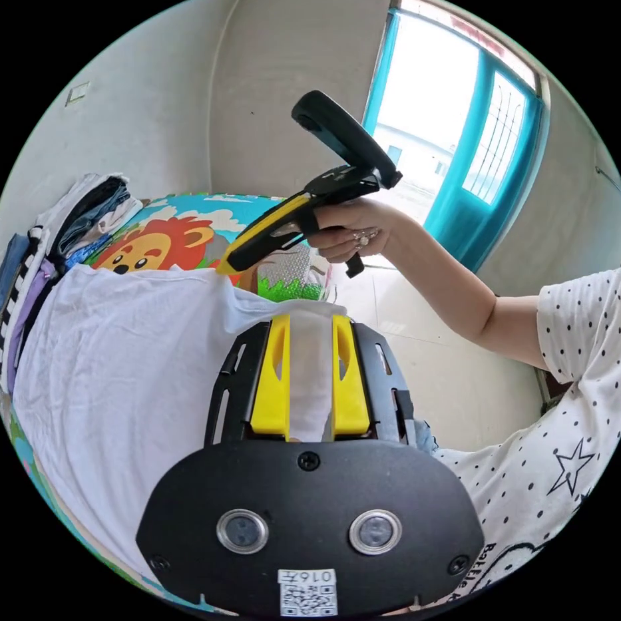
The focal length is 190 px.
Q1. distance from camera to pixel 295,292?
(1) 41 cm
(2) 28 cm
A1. (2)

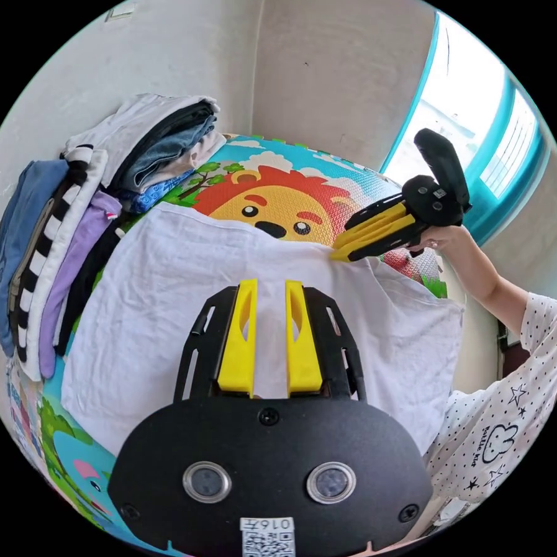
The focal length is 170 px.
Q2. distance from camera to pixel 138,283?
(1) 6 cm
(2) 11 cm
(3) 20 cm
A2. (3)

